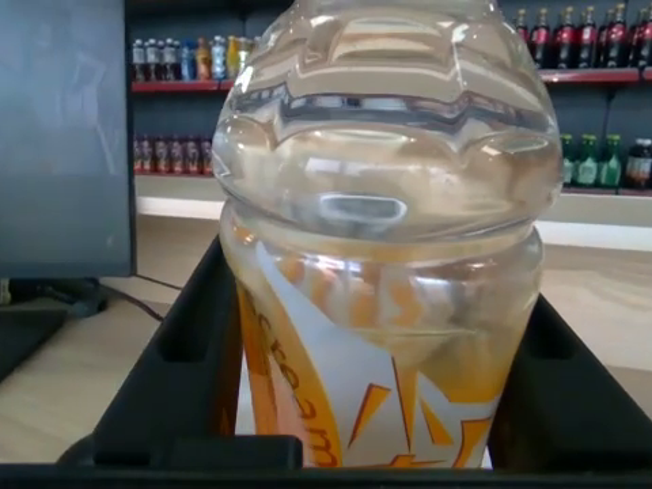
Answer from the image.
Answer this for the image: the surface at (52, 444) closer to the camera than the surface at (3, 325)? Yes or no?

Yes

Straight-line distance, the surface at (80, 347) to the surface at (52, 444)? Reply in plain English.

Close to 16.2 cm.

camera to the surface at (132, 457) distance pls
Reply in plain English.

It's 6.3 cm away.

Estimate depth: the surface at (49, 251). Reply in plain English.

Around 43.9 cm.

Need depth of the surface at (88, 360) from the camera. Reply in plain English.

Looks like 48.4 cm.

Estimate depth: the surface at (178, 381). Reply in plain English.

Approximately 7.5 cm.

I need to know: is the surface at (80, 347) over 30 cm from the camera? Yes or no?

Yes

